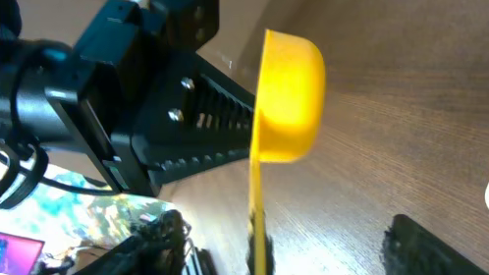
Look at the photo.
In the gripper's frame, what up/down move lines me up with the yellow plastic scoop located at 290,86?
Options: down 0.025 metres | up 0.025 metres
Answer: up 0.025 metres
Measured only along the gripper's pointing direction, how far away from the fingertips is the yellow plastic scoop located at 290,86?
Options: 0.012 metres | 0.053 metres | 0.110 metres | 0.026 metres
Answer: 0.053 metres
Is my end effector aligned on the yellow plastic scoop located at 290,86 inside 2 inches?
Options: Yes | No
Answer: Yes
